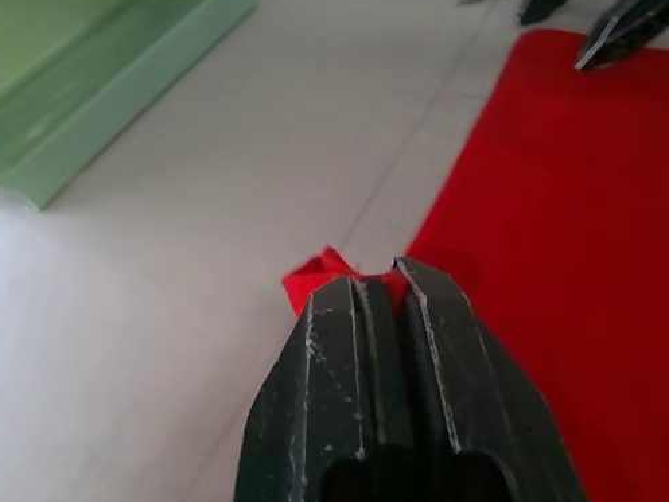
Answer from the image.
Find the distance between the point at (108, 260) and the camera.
Depth: 0.254 m.
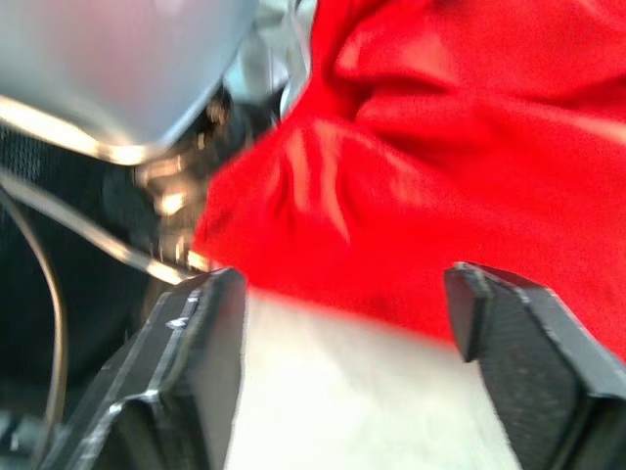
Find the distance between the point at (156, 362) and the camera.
Depth: 0.064 m.
